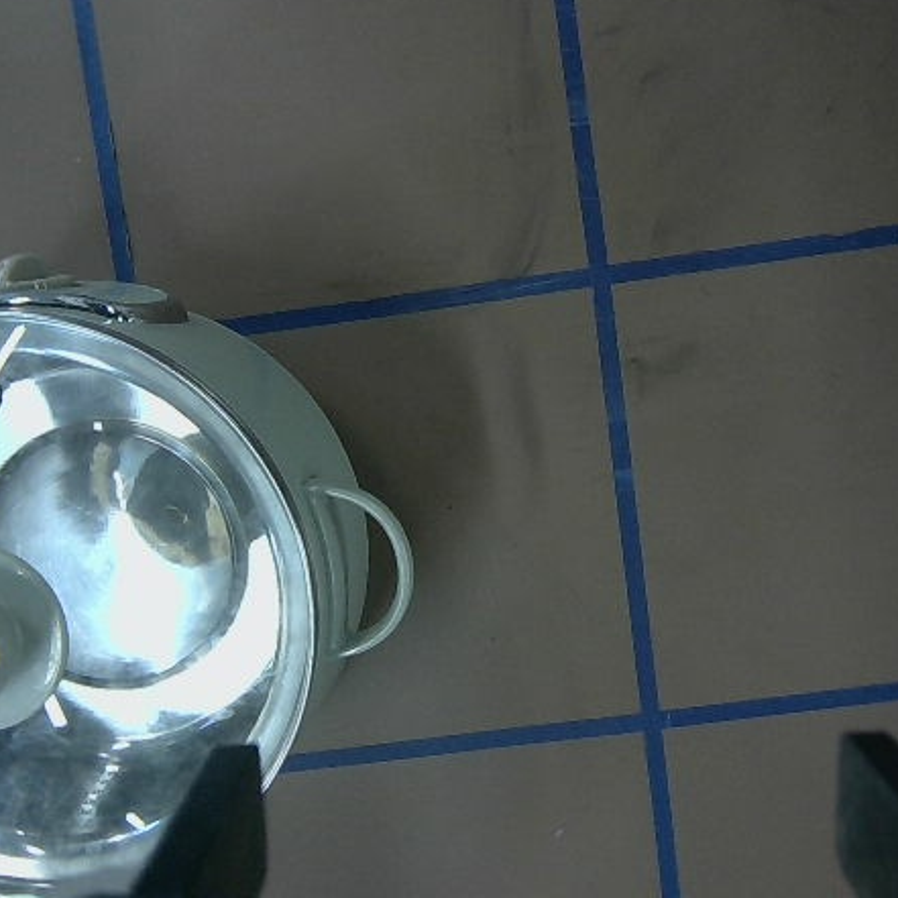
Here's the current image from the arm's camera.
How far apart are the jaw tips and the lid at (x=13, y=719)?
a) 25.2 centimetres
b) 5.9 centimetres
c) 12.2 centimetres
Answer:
a
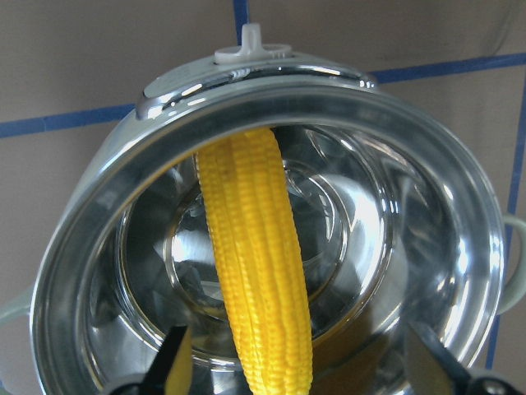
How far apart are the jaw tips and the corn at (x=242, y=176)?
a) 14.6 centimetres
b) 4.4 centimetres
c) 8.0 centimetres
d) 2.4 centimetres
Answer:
c
